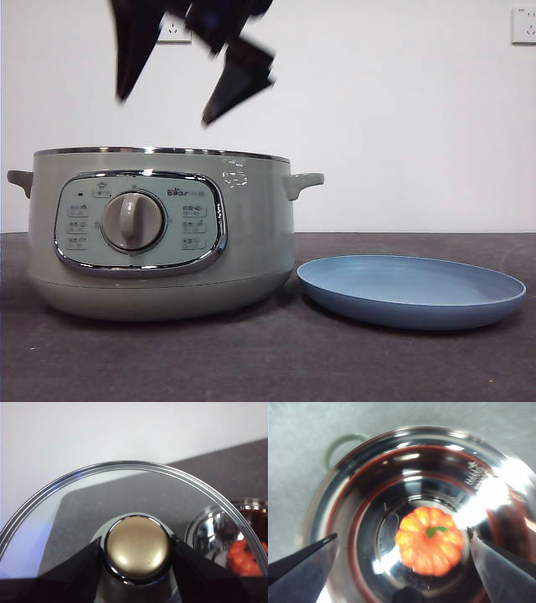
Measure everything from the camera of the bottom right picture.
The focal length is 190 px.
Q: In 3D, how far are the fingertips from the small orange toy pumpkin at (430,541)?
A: about 7.1 centimetres
